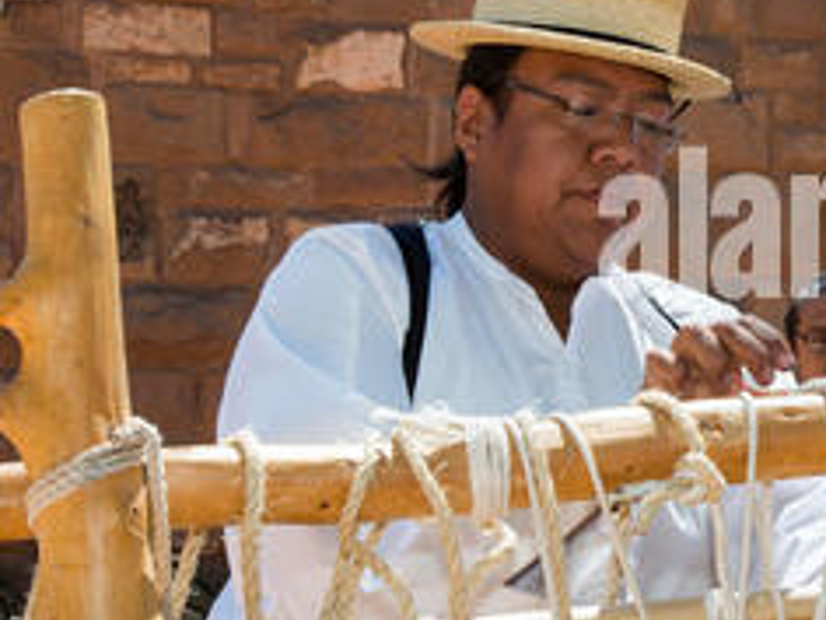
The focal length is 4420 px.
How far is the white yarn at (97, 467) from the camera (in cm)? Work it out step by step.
Edge pixels: (25, 494), (166, 494)
Real size ≈ 10.2 cm
Apparent size = 166 - 25 = 141 px
Depth = focal length * real size / apparent size = 4420 * 10.2 / 141 = 319.7 cm
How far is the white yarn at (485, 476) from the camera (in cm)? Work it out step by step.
Edge pixels: (483, 417), (494, 521)
Real size ≈ 7.8 cm
Apparent size = sqrt((494 - 483)^2 + (521 - 417)^2) = 105 px
Depth = focal length * real size / apparent size = 4420 * 7.8 / 105 = 328.3 cm
